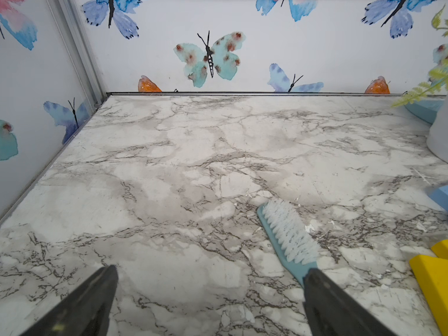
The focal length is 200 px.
Prompt: Can you tell me the distance from the gripper's fingers to the pale-teal brush at (288, 233)?
Response: About 13.0 cm

